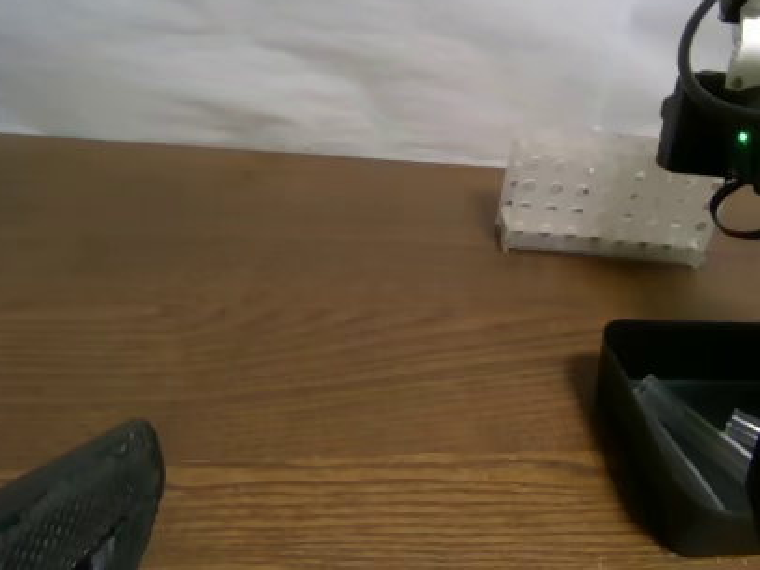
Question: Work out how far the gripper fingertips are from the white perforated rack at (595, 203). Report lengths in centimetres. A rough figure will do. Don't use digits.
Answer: forty-one centimetres

